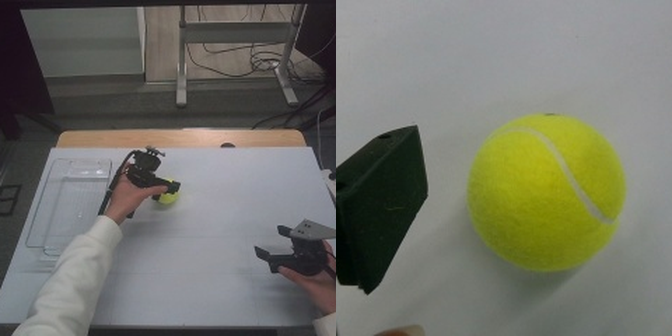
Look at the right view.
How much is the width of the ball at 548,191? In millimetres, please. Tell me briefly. Maybe 60 mm.
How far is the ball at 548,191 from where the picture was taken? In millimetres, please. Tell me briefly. I'd estimate 100 mm.
